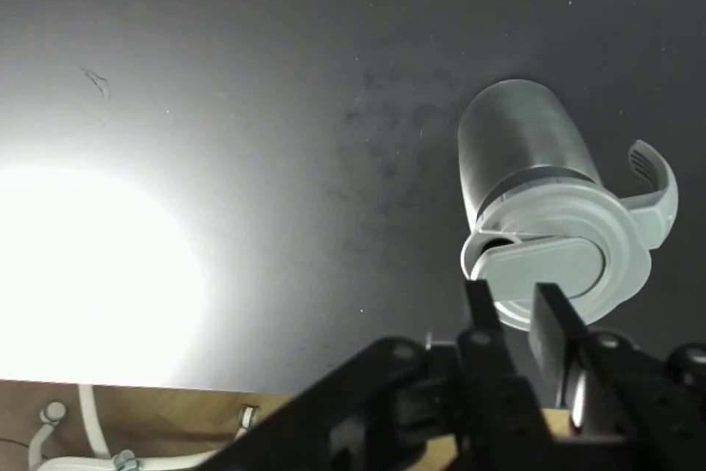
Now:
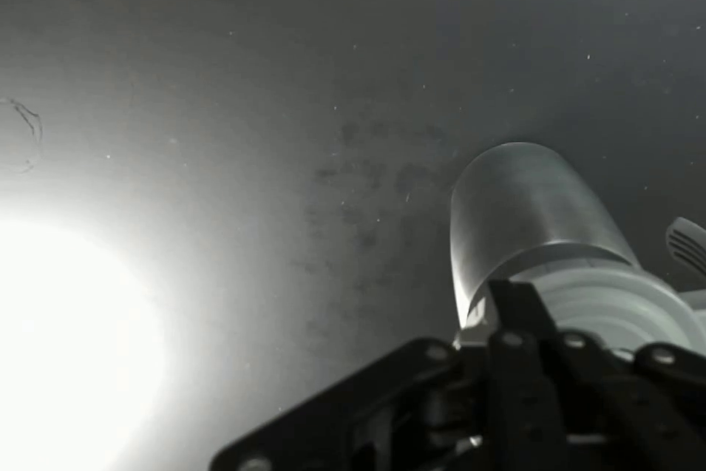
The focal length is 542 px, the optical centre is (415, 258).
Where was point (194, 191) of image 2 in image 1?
[242, 136]
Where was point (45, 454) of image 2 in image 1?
[133, 362]
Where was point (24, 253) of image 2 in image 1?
[102, 198]
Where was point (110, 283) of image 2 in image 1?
[177, 218]
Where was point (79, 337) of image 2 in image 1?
[154, 265]
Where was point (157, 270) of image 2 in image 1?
[215, 206]
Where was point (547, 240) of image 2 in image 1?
[532, 165]
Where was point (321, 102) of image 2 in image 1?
[344, 54]
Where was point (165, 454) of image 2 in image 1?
[232, 356]
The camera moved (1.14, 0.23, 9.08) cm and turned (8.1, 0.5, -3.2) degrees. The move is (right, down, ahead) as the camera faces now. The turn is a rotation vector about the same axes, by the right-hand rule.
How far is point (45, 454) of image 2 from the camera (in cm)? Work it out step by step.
Match in image 1: (133, 362)
Lens distortion: small
Corrected for the turn = (133, 362) rotated by (-8.1, -0.5, 3.2) degrees = (109, 428)
Disparity in x = 109 - 45 = 64 px
Pixels from centre = 109 - 415 = -306 px
Depth = (focal length · move right - pixels from centre · move ahead) / disparity = (542 · 1.14 - (-306) · 9.08) / 64 = (617.88 - (-2778.48)) / 64 = 3396.36 / 64 = 53.1 cm
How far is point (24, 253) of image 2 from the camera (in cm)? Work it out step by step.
Match in image 1: (102, 198)
Lens distortion: small
Corrected for the turn = (102, 198) rotated by (-8.1, -0.5, 3.2) degrees = (100, 257)
Disparity in x = 100 - 24 = 76 px
Pixels from centre = 100 - 415 = -315 px
Depth = (focal length · move right - pixels from centre · move ahead) / disparity = (542 · 1.14 - (-315) · 9.08) / 76 = (617.88 - (-2860.2)) / 76 = 3478.08 / 76 = 45.8 cm
